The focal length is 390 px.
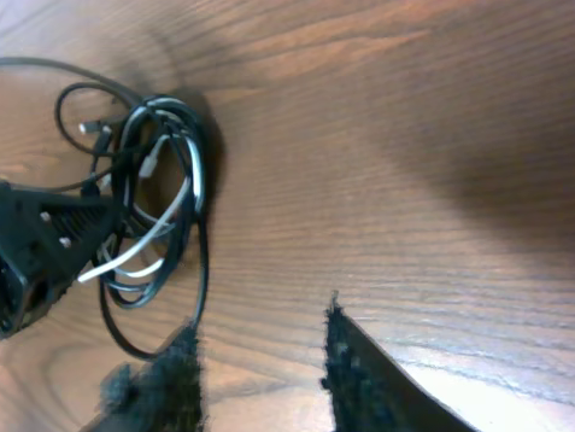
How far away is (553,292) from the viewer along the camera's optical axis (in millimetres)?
162

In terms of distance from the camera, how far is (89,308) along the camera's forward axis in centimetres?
33.5

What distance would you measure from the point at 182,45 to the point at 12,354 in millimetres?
383

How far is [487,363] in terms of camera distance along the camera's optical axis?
17.1cm

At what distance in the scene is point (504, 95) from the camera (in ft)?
0.582

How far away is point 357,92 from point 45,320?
14.57 inches

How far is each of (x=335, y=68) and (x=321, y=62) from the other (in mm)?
11

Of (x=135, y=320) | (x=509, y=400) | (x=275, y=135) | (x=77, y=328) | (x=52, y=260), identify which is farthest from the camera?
(x=77, y=328)

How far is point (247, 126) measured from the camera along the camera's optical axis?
0.839 feet

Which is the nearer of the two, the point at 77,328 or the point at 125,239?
the point at 125,239

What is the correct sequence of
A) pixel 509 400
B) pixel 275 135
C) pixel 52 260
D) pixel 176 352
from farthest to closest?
pixel 275 135 > pixel 52 260 > pixel 509 400 > pixel 176 352

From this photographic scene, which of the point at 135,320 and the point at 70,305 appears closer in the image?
the point at 135,320

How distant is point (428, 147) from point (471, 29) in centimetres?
5.7

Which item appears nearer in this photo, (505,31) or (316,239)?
(505,31)

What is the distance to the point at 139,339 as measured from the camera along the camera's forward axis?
29.3cm

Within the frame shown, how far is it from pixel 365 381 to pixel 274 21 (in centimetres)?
24.3

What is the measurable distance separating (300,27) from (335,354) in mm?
213

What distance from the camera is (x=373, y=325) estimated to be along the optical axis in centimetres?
19.8

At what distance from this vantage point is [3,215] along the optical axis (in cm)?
19.2

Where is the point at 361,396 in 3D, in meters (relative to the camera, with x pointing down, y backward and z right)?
(0.031, -0.069, 0.012)

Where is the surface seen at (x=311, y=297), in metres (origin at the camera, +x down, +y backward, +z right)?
(0.045, -0.218, 0.013)

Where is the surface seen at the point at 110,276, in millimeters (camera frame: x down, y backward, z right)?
(49, -302, -142)

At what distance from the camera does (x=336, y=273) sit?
0.693ft
